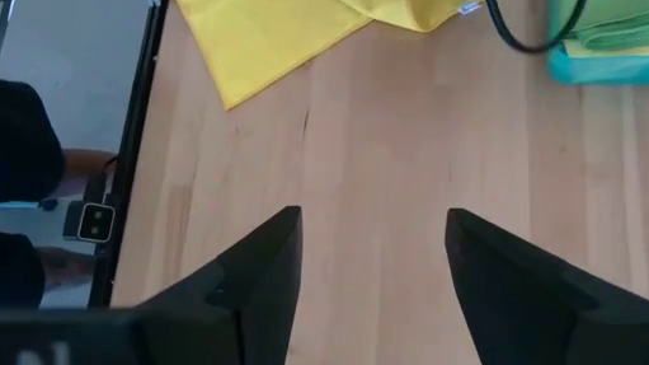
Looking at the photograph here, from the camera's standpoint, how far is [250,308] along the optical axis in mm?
68

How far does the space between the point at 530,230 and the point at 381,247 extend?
145 mm

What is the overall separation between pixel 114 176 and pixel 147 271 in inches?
5.36

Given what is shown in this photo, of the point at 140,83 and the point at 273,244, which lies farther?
the point at 140,83

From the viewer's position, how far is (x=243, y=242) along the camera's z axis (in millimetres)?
88

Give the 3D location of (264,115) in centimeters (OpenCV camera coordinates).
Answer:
(-7.3, -8.3, 50.4)

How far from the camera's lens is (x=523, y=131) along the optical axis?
410 mm

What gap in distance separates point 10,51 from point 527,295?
2.30 metres

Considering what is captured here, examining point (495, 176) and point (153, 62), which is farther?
point (153, 62)

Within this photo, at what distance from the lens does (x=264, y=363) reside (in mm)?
79

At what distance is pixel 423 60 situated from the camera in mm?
458

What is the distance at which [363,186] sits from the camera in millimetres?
449

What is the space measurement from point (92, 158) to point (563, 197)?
41.13 inches

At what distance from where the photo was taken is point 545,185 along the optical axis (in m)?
0.39

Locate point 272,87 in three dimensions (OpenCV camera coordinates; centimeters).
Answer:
(-6.5, -11.9, 50.9)

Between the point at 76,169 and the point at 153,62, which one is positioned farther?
the point at 76,169

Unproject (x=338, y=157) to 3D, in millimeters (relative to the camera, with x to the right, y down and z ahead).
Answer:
(16, -29, 464)

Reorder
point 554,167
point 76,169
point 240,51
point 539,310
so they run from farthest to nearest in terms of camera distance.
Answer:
point 76,169
point 240,51
point 554,167
point 539,310

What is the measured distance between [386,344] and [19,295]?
786 millimetres

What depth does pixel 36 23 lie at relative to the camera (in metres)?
1.77

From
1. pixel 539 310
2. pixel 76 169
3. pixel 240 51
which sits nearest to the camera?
pixel 539 310

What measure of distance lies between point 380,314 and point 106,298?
1.116ft

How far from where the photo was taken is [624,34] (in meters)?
0.34
